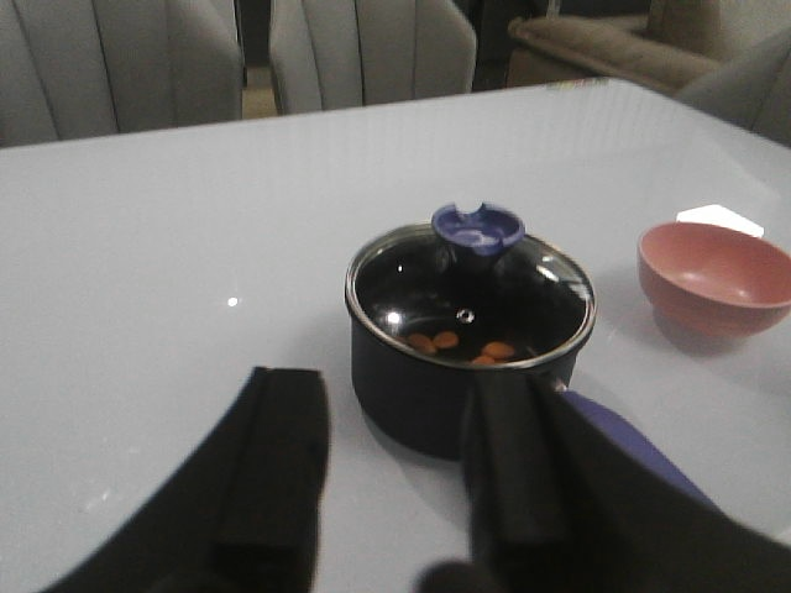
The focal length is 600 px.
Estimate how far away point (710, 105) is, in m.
1.024
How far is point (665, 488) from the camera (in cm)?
8.1
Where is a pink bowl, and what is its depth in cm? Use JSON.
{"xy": [721, 281], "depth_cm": 56.9}
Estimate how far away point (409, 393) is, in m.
0.376
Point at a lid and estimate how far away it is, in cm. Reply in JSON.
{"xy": [460, 290], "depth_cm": 48.8}
